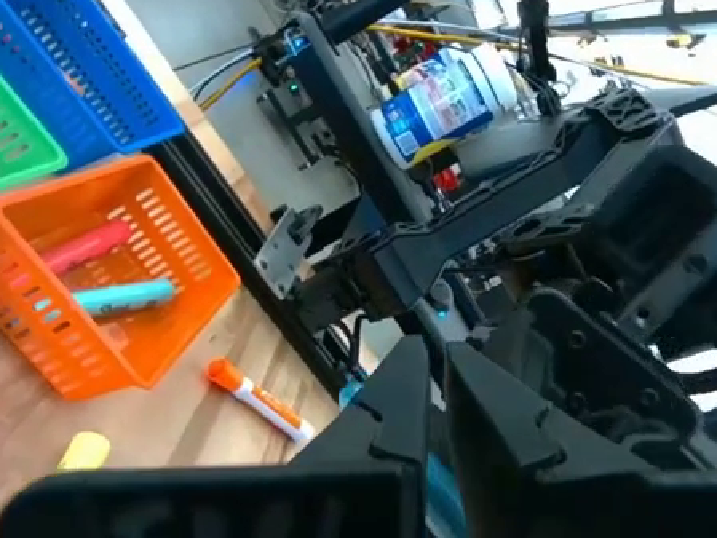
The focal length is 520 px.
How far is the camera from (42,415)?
273mm

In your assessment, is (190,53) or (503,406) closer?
(503,406)

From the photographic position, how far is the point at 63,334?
26.1 cm

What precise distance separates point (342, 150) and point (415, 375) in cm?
75.9

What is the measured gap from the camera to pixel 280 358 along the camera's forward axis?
0.514m

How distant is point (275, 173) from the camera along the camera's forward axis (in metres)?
3.067

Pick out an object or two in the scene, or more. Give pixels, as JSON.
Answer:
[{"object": "orange-red bin", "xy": [95, 283]}, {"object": "teal marker", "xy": [435, 470]}]

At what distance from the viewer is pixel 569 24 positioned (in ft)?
11.577

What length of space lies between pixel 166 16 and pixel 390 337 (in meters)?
2.594

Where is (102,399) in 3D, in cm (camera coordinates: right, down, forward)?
(-14.8, 7.6, 31.0)

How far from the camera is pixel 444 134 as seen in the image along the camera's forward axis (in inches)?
31.29

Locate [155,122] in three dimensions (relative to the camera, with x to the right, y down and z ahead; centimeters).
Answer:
(-16.1, -11.7, 42.4)

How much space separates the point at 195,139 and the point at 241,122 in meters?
2.580

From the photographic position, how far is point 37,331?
265mm

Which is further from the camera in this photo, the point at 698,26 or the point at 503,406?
the point at 698,26

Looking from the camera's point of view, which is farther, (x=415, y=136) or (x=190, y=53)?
(x=190, y=53)

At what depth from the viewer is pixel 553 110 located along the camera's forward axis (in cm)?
89.9

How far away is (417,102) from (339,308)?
0.396m
